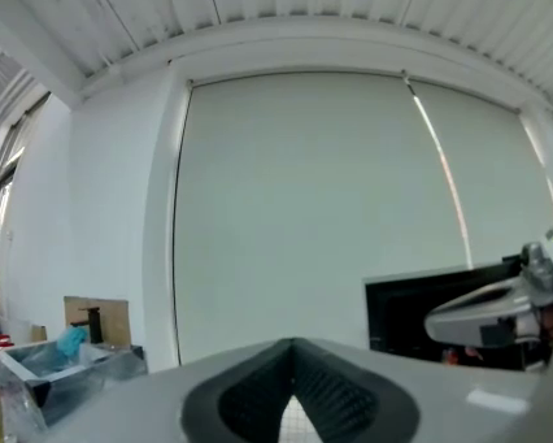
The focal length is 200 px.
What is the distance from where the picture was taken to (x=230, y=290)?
37.44 inches

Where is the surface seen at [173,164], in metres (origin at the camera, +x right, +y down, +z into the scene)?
(-0.631, -0.361, 1.130)

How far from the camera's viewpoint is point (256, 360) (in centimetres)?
7.7

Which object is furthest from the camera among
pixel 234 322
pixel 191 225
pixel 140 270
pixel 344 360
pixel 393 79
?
pixel 393 79

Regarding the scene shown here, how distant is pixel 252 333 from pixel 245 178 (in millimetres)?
836

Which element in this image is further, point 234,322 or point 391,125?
point 391,125

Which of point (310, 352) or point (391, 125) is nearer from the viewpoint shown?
point (310, 352)

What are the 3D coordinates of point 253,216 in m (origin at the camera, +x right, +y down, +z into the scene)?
(-0.121, -0.029, 1.046)

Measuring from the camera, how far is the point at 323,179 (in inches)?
42.28

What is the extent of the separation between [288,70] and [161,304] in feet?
5.808

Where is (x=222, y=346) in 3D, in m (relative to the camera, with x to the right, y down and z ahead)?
(-0.286, 0.638, 0.875)

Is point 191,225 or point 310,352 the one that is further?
point 191,225

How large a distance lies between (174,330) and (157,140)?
1.037 m

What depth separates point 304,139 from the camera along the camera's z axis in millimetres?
1156

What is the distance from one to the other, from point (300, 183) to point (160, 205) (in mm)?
769

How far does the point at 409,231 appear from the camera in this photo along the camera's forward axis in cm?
96.2

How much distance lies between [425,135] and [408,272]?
0.972 metres

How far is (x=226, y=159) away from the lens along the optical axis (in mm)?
1156

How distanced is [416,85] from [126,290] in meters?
2.434

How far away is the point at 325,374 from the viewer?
0.070 meters

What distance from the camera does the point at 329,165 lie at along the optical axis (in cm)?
109.7

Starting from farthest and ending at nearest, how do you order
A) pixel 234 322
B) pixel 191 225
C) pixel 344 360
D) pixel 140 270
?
pixel 191 225, pixel 234 322, pixel 140 270, pixel 344 360

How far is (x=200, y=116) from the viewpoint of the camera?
1.271m
